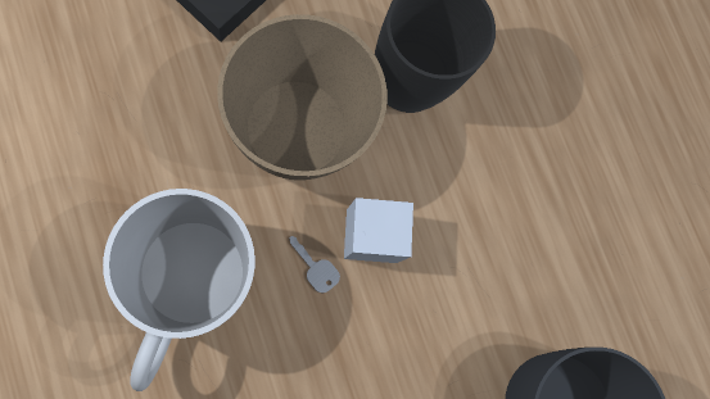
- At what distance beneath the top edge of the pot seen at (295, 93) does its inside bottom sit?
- 7 cm
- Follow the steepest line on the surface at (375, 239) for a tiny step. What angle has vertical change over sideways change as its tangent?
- 0 degrees
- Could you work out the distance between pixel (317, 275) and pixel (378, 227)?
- 6 cm
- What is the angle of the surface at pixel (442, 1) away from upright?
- 2 degrees
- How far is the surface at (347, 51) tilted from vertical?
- 9 degrees
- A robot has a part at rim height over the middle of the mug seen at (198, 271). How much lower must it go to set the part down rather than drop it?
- 7 cm
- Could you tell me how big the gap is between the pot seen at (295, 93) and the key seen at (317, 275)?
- 4 cm
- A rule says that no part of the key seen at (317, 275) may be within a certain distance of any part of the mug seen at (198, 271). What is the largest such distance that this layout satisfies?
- 3 cm
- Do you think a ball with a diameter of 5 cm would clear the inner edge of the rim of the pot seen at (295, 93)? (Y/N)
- Y
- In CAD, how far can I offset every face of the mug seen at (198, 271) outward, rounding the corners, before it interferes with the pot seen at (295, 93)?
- 3 cm
